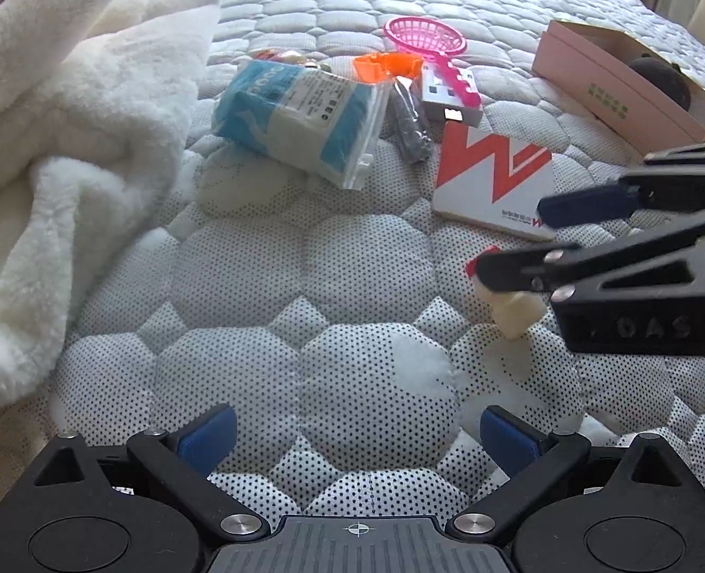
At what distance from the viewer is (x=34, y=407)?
151 mm

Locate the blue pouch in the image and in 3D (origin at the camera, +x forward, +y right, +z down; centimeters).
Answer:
(298, 117), at (20.8, -3.0, -9.6)

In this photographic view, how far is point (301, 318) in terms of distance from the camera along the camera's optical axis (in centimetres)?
18.9

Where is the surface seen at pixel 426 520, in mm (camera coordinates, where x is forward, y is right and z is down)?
(61, 13, 41)

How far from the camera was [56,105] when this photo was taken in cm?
16.9

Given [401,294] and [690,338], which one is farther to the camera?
[401,294]

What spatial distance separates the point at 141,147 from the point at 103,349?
0.125 meters

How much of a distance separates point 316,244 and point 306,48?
0.253m

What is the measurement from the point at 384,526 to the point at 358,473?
0.099m

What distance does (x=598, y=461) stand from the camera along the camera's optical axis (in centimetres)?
7.8

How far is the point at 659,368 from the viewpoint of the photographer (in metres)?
0.177

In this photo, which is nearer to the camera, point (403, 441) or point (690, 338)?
point (690, 338)

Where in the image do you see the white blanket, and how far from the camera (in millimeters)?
(38, 149), 172 millimeters

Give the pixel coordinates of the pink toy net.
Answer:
[428,43]

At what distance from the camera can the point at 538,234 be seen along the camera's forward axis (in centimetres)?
21.8

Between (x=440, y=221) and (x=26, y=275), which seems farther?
(x=440, y=221)

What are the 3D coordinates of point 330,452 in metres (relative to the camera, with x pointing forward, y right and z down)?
(0.155, -0.009, 0.069)

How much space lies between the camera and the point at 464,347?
0.604 ft

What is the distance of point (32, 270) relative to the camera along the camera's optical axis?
0.465ft

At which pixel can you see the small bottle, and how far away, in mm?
(512, 313), 180 mm

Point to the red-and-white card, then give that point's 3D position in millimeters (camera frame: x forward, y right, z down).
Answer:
(494,175), at (234, 90, -71)

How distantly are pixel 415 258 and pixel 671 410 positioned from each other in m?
0.176

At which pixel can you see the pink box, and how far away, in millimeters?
(616, 85), 271 millimeters
